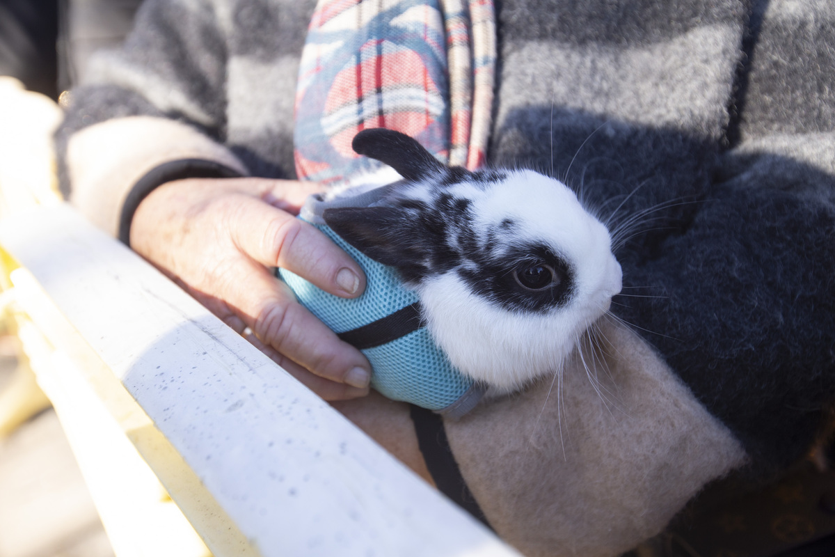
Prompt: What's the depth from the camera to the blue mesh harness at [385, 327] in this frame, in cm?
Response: Around 24.2cm.

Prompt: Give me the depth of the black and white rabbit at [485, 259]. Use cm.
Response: Roughly 23.7cm.

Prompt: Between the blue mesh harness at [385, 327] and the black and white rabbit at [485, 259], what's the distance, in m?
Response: My estimate is 0.052m.

